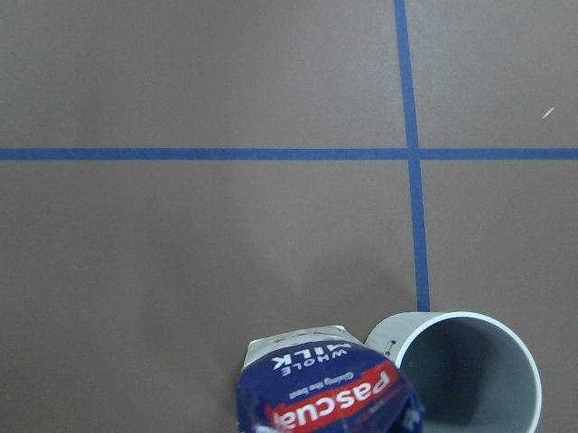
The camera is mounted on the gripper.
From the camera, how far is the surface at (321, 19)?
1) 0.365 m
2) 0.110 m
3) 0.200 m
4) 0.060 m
1) 0.365 m
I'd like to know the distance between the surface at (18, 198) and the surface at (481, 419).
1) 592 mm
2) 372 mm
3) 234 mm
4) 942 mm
2) 372 mm
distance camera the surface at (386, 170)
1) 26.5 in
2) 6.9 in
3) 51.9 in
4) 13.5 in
4) 13.5 in
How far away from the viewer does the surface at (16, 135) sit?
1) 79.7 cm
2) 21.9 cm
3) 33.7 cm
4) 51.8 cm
3) 33.7 cm
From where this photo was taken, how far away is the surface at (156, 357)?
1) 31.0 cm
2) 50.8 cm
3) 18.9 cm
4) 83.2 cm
1) 31.0 cm
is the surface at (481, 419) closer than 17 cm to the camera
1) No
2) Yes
1) No
